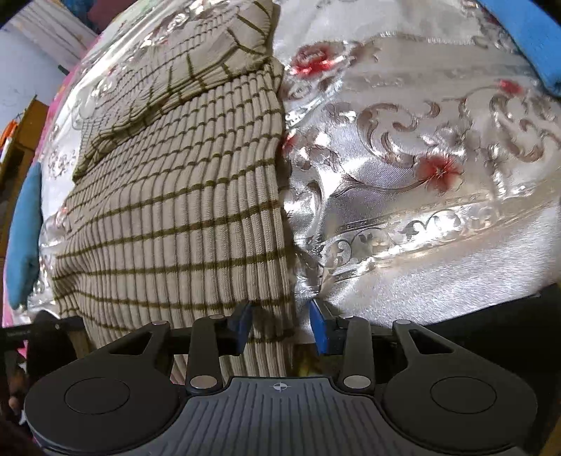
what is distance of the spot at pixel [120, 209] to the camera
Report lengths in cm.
Estimated at 19.6 cm.
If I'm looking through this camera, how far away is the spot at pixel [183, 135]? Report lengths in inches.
I'd estimate 8.5 in.
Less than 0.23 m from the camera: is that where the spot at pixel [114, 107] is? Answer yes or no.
no
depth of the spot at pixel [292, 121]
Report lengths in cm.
Roughly 17.5 cm from the viewpoint.
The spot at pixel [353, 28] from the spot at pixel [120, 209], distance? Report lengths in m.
My estimate is 0.263 m.
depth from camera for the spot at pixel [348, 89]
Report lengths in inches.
6.1 in from the camera.
